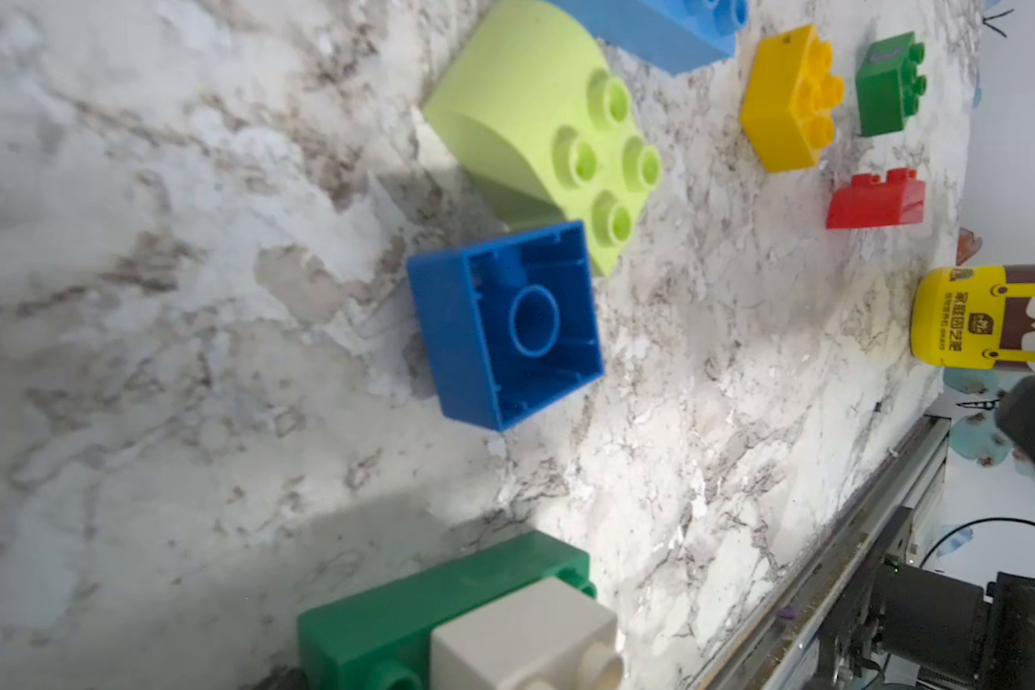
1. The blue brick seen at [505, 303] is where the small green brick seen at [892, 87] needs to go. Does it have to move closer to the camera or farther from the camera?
closer
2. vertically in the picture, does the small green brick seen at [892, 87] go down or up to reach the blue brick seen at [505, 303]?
down
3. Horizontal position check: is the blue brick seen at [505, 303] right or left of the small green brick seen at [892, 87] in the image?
left
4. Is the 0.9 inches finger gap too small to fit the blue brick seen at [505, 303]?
Yes.
